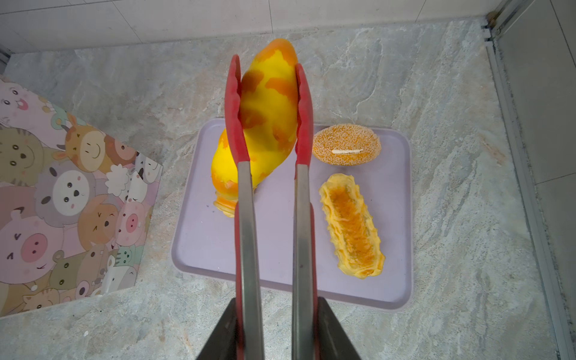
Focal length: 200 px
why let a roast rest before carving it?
Resting lets the juices settle so less runs out when you cut it.

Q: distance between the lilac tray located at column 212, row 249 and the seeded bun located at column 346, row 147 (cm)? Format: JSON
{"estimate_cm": 26.8}

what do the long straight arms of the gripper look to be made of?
silvery metal

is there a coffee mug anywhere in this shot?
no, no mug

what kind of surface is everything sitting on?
grey marble-look surface

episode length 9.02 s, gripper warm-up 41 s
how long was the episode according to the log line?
The episode was 9.02 s long.

